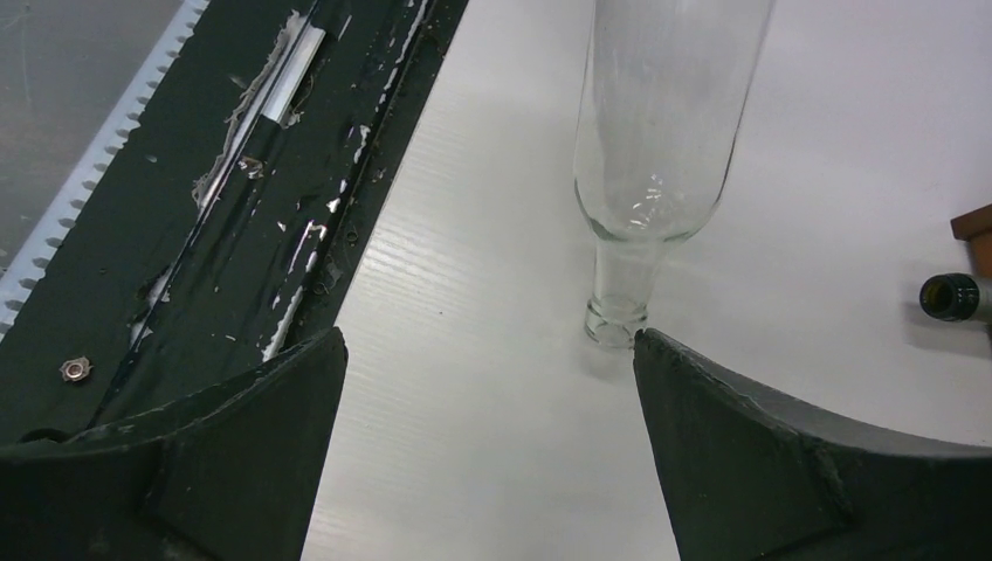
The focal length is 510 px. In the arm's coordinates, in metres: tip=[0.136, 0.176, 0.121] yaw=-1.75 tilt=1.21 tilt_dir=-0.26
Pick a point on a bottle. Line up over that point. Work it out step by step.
Bottle: pixel (956, 292)
Going straight down, the gripper lands at: (445, 384)
Gap right in the picture ≈ 0.287 m
Gap up in the picture ≈ 0.052 m
Picture right, in the arm's axes = (cos(yaw), sin(yaw)) = (cos(-1.75), sin(-1.75)) = (-0.178, -0.984)
Picture up, in the arm's axes = (-sin(yaw), cos(yaw)) = (0.984, -0.178)
Move = gap right * picture right + gap up * picture up = 0.287 * (-0.178, -0.984) + 0.052 * (0.984, -0.178) = (0.000, -0.292) m
New position = tip + move = (0.136, 0.176) + (0.000, -0.292) = (0.136, -0.116) m
Distance to move = sqrt(0.000^2 + (-0.292)^2) = 0.292 m
Lined up to begin with (within 0.02 m)? 0.292 >= 0.02, so no
